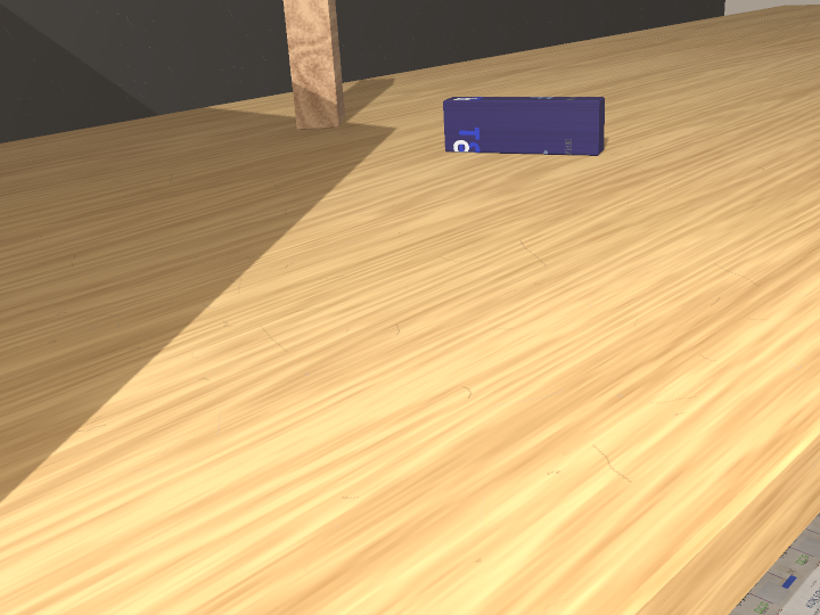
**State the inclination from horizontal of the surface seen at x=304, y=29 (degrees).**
approx. 90°

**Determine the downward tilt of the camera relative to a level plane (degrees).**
approx. 21°

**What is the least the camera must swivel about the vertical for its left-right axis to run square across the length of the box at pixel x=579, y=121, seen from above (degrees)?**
approx. 65°

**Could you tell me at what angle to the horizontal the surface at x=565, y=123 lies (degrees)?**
approx. 90°

